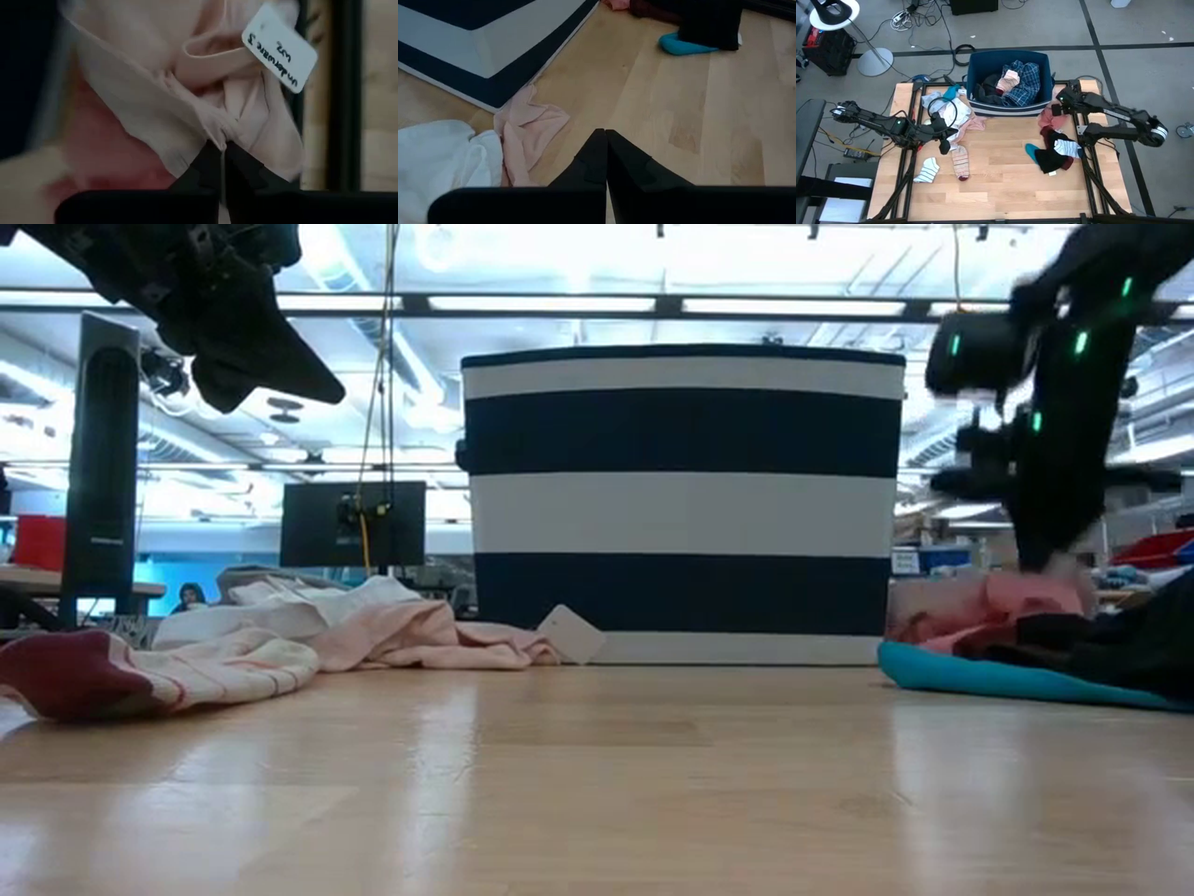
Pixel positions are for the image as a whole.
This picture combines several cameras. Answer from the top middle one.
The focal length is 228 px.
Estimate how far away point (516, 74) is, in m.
0.28
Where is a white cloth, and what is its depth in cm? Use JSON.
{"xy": [423, 162], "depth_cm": 24.0}
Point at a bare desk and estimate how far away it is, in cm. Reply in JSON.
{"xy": [696, 127], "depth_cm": 33.5}
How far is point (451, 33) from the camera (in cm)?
20.1
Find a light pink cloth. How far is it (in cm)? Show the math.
Position in the image: (528, 129)
Edges: (494, 120), (546, 146)
Size in pixels = sqrt((546 - 494)^2 + (146 - 120)^2) = 58 px
Real size: about 7.3 cm
Depth = focal length * real size / size in pixels = 228 * 7.3 / 58 = 28.7 cm
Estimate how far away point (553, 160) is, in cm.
28.4
